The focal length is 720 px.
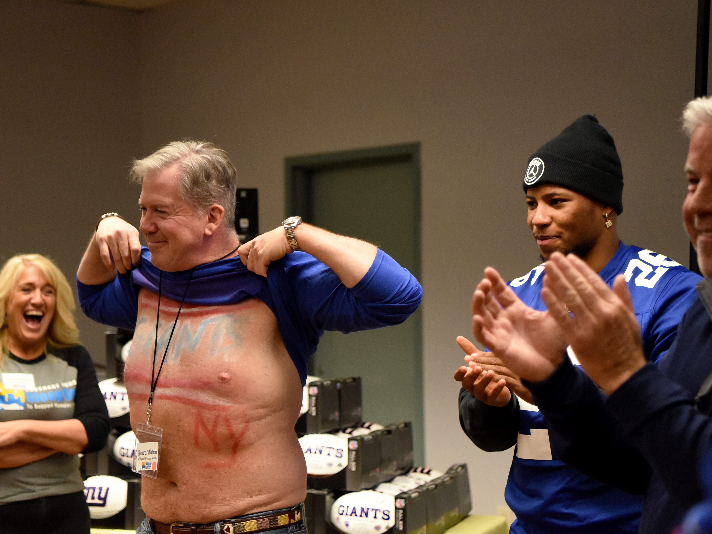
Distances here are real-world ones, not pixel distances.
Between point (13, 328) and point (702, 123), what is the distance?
2.61 metres

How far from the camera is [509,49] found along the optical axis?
4332 millimetres

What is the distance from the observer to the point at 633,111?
393 cm

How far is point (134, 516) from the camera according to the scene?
3.29 metres

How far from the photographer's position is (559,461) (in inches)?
65.7

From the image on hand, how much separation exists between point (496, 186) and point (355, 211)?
1.17 meters

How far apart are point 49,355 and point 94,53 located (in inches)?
150

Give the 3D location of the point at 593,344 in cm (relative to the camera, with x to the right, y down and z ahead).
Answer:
(31, 10, 94)

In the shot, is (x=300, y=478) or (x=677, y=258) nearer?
(x=300, y=478)

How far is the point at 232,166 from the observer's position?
1.91m

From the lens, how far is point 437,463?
459 centimetres

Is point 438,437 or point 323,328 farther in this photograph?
point 438,437

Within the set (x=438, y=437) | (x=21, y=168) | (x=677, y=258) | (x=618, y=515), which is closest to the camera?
(x=618, y=515)

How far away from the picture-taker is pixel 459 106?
4.55 metres

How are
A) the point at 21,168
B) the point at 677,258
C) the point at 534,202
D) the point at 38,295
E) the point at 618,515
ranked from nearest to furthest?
the point at 618,515, the point at 534,202, the point at 38,295, the point at 677,258, the point at 21,168

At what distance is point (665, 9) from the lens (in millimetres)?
3820

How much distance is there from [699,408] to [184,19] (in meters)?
5.72

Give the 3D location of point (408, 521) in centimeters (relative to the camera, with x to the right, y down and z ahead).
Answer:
(22, 108, 305)

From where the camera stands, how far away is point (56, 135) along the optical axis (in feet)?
18.6

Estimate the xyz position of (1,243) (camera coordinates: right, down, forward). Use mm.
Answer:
(-2639, -174, 5355)

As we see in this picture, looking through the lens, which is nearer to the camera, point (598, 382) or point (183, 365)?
point (598, 382)

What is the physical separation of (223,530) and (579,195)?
1174mm

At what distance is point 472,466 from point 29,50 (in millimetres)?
4454
